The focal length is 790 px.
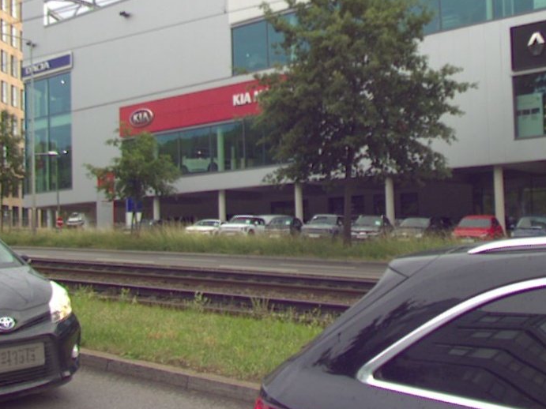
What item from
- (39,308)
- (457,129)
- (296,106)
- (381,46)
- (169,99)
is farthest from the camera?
(169,99)

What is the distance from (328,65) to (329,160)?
4136 millimetres

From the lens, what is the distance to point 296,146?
28.9m

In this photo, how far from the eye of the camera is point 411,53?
2792cm

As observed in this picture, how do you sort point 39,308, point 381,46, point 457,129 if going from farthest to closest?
point 457,129 > point 381,46 > point 39,308

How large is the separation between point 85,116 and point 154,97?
7.43 meters

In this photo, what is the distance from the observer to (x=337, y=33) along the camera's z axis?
26.5 metres

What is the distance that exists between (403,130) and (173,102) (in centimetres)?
2362

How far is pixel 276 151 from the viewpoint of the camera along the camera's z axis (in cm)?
2961

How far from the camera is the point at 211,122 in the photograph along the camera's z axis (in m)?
48.3

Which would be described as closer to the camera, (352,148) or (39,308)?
(39,308)

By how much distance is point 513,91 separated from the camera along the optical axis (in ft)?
119

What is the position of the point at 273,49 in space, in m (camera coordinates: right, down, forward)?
(0.01, -5.80, 30.25)

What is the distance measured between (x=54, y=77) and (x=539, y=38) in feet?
122

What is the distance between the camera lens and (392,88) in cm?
2954

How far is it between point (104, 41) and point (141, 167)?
65.5 ft

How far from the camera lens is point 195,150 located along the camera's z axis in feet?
213

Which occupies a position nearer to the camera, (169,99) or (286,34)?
(286,34)

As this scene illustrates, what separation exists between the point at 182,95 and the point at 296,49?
21330mm

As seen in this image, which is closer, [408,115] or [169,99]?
[408,115]

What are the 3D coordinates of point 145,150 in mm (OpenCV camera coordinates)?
(-6020, -2500, 37390)

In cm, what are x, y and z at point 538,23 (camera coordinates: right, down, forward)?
(1197, -794, 3523)

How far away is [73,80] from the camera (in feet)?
189
